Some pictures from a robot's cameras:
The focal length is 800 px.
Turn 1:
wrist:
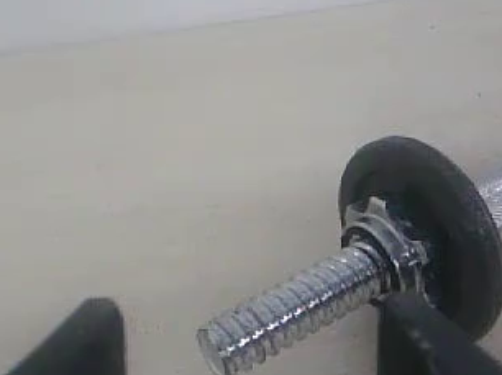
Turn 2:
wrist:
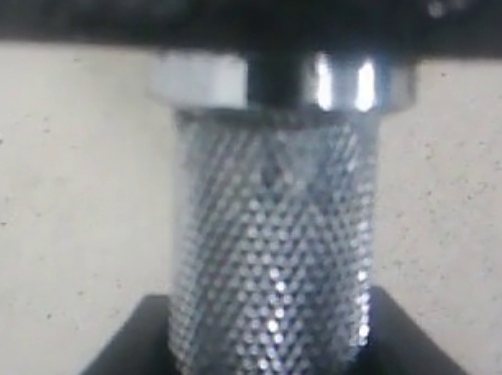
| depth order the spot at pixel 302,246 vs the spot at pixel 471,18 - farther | The spot at pixel 302,246. |
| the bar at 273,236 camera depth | 3.7 inches. |
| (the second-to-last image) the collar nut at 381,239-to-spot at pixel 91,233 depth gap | 4.2 inches. |
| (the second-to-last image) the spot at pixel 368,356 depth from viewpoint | 13.3 inches. |
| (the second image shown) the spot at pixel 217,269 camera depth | 3.8 inches. |
